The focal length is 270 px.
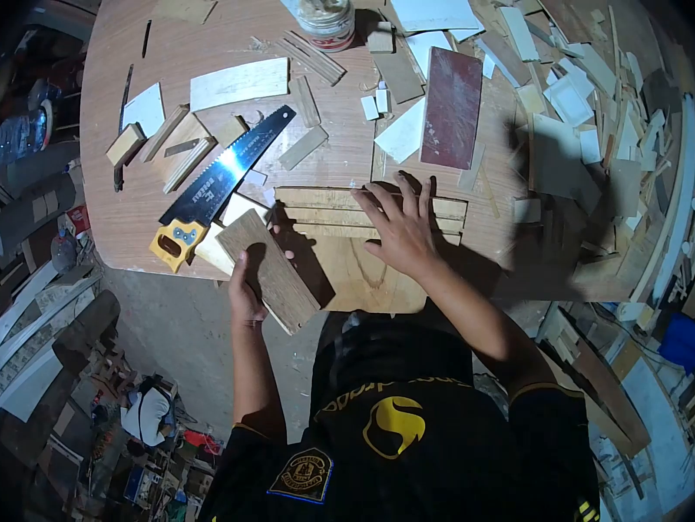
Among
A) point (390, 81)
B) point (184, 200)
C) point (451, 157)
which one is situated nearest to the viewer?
point (390, 81)

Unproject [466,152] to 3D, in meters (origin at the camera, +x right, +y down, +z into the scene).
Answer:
(0.206, -0.188, 0.403)

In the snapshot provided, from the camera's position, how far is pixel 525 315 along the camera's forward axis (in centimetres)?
150.9

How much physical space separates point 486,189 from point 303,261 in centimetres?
38.7

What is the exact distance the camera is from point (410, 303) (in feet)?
1.864

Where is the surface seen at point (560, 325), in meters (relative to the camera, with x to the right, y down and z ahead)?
(1.523, 0.450, 1.423)

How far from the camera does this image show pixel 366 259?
0.522 metres

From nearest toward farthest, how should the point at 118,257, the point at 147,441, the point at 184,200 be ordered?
the point at 184,200
the point at 118,257
the point at 147,441

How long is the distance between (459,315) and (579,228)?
0.431 meters

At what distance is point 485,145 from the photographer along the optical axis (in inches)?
16.25

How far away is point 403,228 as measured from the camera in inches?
15.77

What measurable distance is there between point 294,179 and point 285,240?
11.9 cm

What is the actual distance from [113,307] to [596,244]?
119.10 inches

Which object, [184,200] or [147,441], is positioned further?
[147,441]

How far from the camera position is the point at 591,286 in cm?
54.9

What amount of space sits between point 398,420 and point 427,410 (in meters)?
0.862

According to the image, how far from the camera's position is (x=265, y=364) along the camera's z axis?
1.360 feet

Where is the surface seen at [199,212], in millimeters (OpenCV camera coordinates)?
(-292, -98, 465)

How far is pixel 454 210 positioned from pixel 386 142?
0.169 meters

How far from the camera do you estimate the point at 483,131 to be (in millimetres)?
402

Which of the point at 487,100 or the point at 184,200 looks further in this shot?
the point at 184,200

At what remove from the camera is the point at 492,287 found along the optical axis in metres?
0.541

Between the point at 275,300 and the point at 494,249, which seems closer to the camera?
the point at 275,300
